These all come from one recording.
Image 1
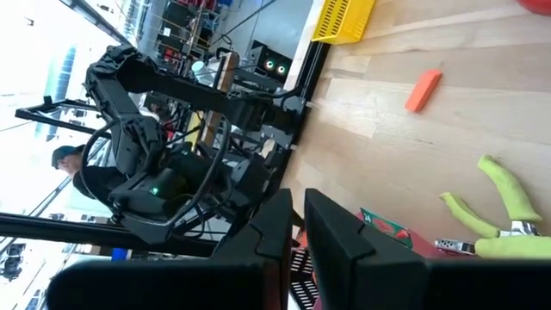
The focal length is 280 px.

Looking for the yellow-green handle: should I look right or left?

Right

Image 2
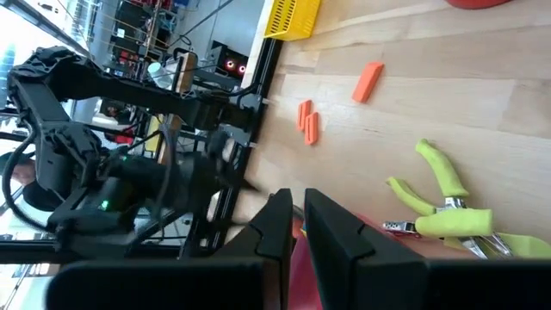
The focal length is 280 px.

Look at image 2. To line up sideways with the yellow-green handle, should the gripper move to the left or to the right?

Right

